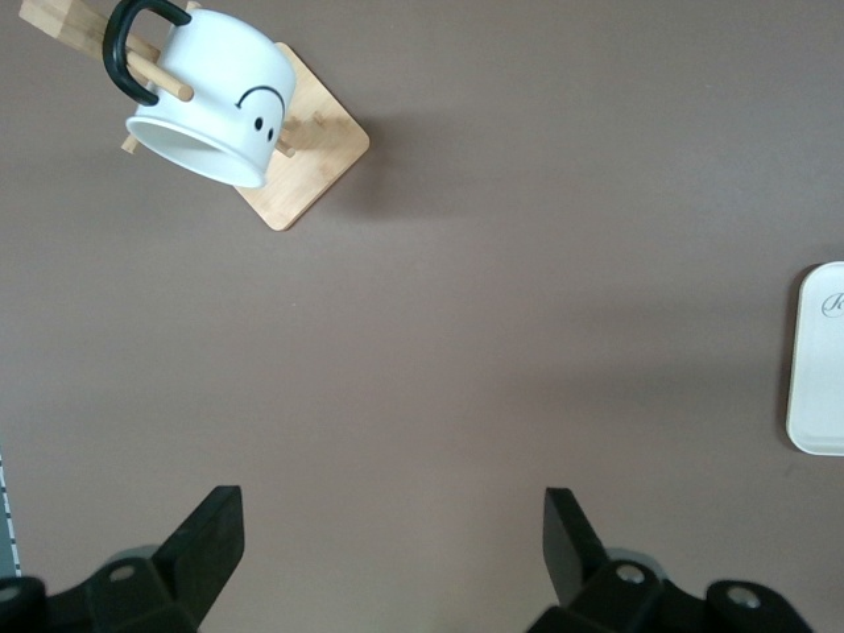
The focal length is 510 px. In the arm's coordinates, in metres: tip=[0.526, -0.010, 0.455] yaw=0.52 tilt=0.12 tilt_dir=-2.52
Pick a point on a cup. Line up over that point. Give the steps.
Cup: pixel (220, 135)
Going straight down, the gripper lands at: (462, 335)
Offset right in the image ≈ -0.138 m
Offset up in the image ≈ 0.166 m
Image right, in the arm's axes = (cos(yaw), sin(yaw)) = (cos(0.52), sin(0.52)) = (0.868, 0.497)
Image up, in the arm's axes = (-sin(yaw), cos(yaw)) = (-0.497, 0.868)
Move = offset right * image right + offset up * image up = -0.138 * (0.868, 0.497) + 0.166 * (-0.497, 0.868) = (-0.202, 0.076) m
Goal = tip + move = (0.526, -0.010) + (-0.202, 0.076) = (0.324, 0.066) m
Length of the move = sqrt((-0.202)^2 + 0.076^2) = 0.216 m
Already lined up (within 0.02 m)? 0.216 >= 0.02, so no
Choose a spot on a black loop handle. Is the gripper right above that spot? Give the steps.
Black loop handle: pixel (115, 58)
Going straight down, the gripper lands at: (462, 335)
Offset right in the image ≈ -0.183 m
Offset up in the image ≈ 0.204 m
Image right, in the arm's axes = (cos(yaw), sin(yaw)) = (cos(0.52), sin(0.52)) = (0.868, 0.497)
Image up, in the arm's axes = (-sin(yaw), cos(yaw)) = (-0.497, 0.868)
Move = offset right * image right + offset up * image up = -0.183 * (0.868, 0.497) + 0.204 * (-0.497, 0.868) = (-0.260, 0.086) m
Goal = tip + move = (0.526, -0.010) + (-0.260, 0.086) = (0.266, 0.076) m
Length of the move = sqrt((-0.260)^2 + 0.086^2) = 0.274 m
Lined up (within 0.02 m)? 0.274 >= 0.02, so no
